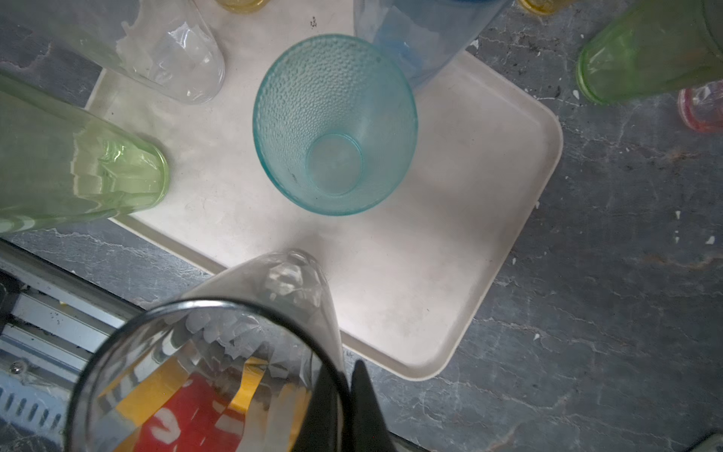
Input: what is distance of the spot at pixel (279, 243) to the camera
[A] 4 centimeters
[B] 24 centimeters
[C] 8 centimeters
[D] 14 centimeters
Output: B
Input: How far is the spot at pixel (494, 144) from where the picture was taken?
[A] 11 centimeters
[B] 24 centimeters
[C] 16 centimeters
[D] 8 centimeters
Output: B
Input: How far away does the spot at pixel (628, 344) sit from the point where this was shot?
[A] 27 centimeters
[B] 72 centimeters
[C] 118 centimeters
[D] 44 centimeters
Output: A
Input: Tell me how far into the scene the spot at pixel (168, 294) sits, measured from the camera.
[A] 24 centimeters
[B] 38 centimeters
Output: A
